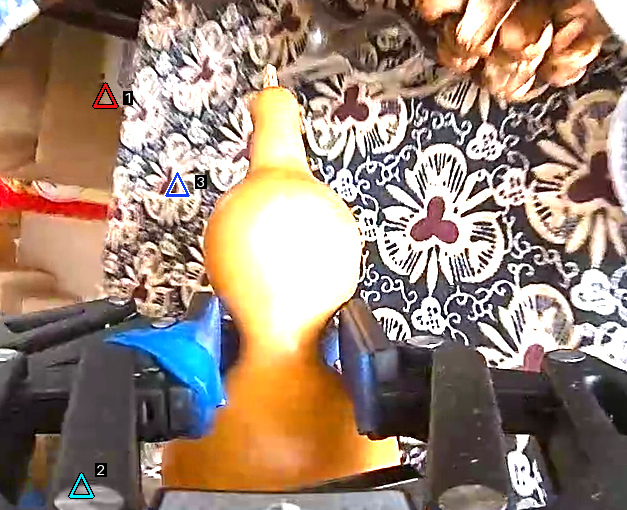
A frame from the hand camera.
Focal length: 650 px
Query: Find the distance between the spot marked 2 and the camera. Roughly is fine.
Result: Approximately 0.06 metres.
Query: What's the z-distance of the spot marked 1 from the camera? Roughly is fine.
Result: Approximately 1.20 metres.
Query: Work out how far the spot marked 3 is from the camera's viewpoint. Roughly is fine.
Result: Approximately 0.28 metres.
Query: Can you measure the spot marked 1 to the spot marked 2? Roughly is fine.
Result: Approximately 1.24 metres.
